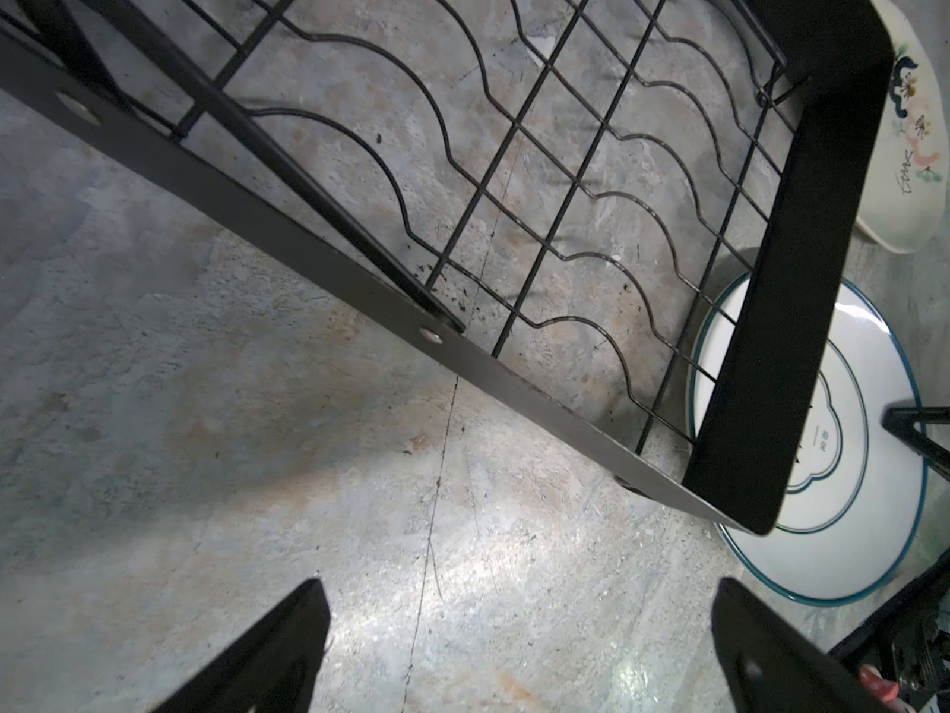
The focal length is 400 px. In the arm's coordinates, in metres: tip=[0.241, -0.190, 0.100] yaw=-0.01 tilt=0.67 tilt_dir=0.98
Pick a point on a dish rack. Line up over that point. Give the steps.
Dish rack: at (561, 241)
Spot straight below the gripper: (432, 503)
Offset right in the image ≈ 0.063 m
Offset up in the image ≈ 0.120 m
Image right, in the arm's axes = (cos(yaw), sin(yaw)) = (cos(-0.01), sin(-0.01)) = (1.000, -0.010)
Image up, in the arm's axes = (-sin(yaw), cos(yaw)) = (0.010, 1.000)
Move = offset right × image right + offset up × image up = 0.063 × (1.000, -0.010) + 0.120 × (0.010, 1.000) = (0.064, 0.119) m
New position = tip + move = (0.241, -0.190) + (0.064, 0.119) = (0.305, -0.071) m
Distance to move = √(0.064² + 0.119²) = 0.135 m
Lined up to begin with (within 0.02 m)? 0.135 ≥ 0.02, so no
